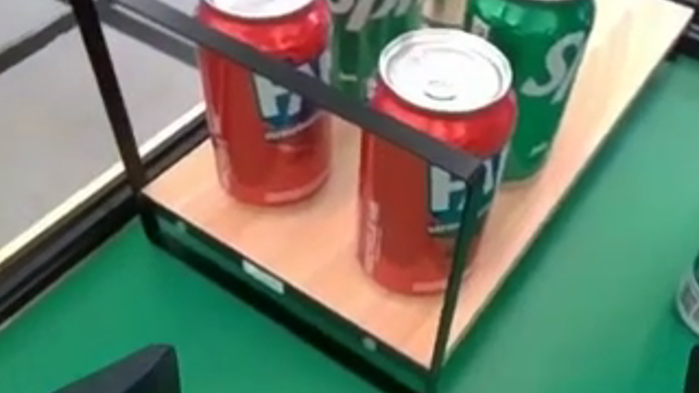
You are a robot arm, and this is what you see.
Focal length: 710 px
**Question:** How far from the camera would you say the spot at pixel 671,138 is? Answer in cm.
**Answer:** 54.5 centimeters.

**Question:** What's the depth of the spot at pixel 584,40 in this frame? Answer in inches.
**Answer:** 14.1 inches.

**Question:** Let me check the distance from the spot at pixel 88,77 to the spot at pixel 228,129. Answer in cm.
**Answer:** 177.4 centimeters.

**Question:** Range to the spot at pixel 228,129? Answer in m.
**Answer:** 0.369 meters.

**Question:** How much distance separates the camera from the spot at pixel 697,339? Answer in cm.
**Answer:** 41.6 centimeters.

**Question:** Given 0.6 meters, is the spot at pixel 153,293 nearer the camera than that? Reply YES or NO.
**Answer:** YES.

